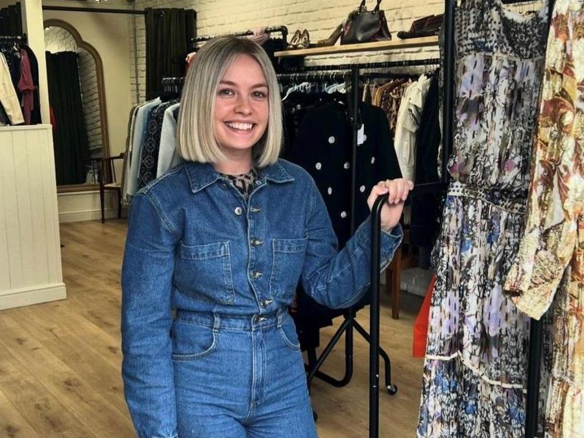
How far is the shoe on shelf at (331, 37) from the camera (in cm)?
476.2
